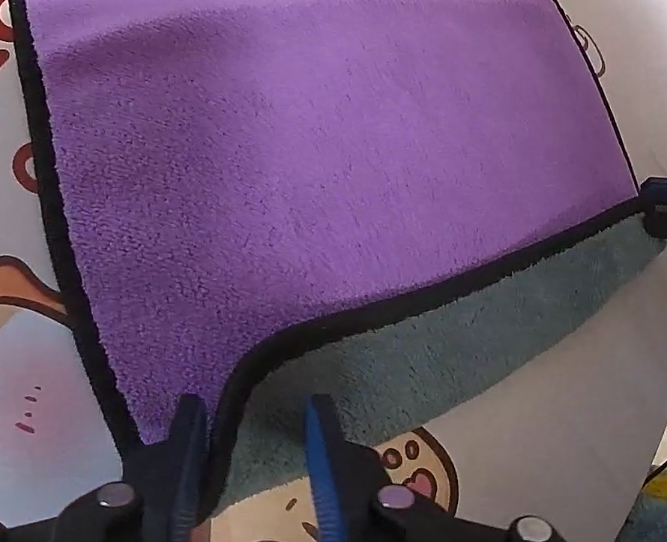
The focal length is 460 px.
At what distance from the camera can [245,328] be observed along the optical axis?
0.14 meters

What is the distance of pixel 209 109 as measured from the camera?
13.9cm

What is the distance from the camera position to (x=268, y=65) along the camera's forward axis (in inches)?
5.88

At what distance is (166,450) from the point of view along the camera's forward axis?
9.1 cm

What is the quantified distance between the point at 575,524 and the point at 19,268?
0.901 ft

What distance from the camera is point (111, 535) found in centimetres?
6.3

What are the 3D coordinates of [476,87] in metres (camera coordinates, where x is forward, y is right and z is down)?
(0.187, 0.066, -0.080)

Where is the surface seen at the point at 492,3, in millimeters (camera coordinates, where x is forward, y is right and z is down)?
(205, 90, -139)

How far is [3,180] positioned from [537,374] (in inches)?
8.60

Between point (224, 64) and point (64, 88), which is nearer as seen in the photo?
point (64, 88)

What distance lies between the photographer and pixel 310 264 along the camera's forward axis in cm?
14.6

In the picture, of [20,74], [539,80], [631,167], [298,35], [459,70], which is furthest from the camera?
[631,167]

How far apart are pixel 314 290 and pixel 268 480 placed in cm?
6.1

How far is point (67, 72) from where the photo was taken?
0.12m

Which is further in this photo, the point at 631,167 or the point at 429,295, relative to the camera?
the point at 631,167

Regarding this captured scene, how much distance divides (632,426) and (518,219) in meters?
0.15

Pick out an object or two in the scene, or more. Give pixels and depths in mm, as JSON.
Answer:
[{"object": "purple towel", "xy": [309, 83], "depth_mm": 154}]

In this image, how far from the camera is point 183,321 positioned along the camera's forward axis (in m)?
0.13
